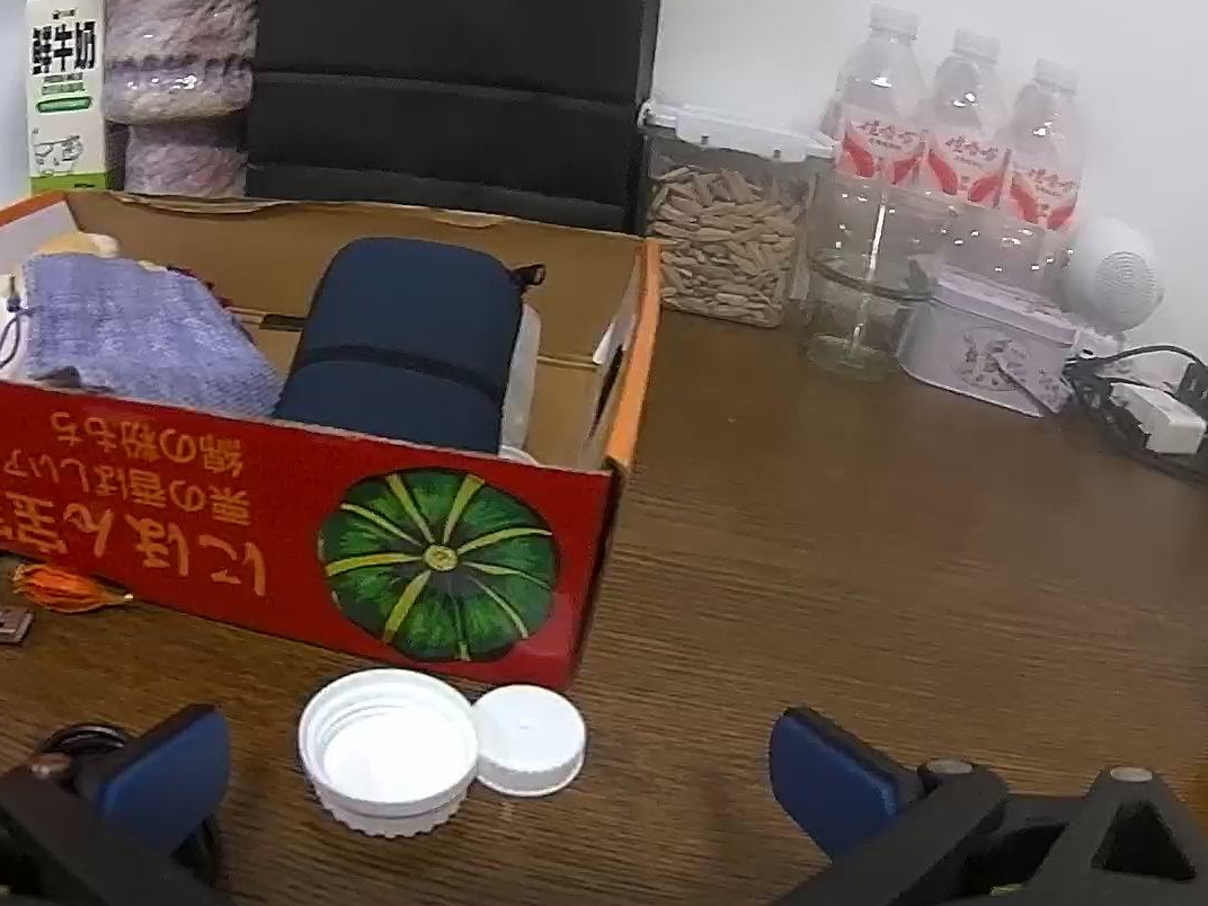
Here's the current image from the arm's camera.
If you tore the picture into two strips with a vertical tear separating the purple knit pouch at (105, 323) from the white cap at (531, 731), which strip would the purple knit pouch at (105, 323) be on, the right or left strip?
Left.

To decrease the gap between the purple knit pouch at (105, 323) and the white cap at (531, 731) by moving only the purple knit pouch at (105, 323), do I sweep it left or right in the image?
Right.

